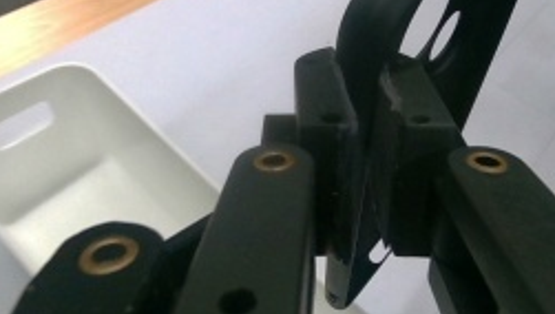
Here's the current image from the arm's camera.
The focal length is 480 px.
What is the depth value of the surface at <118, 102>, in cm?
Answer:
30.8
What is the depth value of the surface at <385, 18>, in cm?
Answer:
9.6
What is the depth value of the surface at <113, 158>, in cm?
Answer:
37.4
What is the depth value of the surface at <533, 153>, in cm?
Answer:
42.0
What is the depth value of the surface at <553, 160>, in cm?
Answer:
41.7
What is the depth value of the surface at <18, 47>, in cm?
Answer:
48.1
